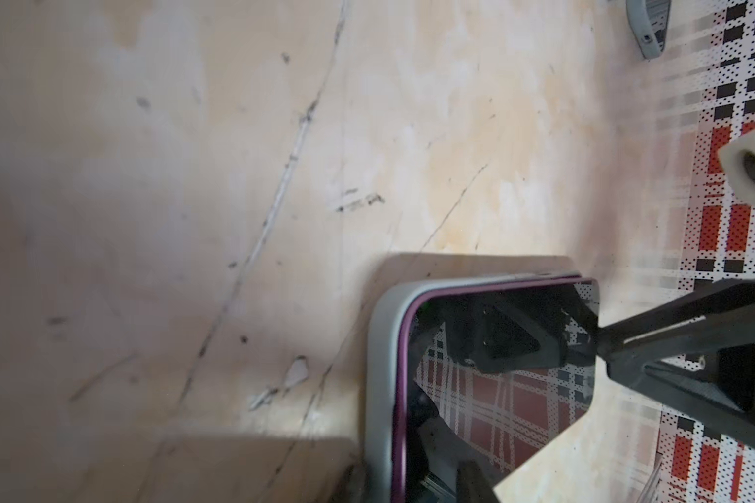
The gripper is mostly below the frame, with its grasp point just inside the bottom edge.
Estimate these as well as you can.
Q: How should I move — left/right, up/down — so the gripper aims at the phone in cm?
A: right: 2.5 cm and up: 2.0 cm
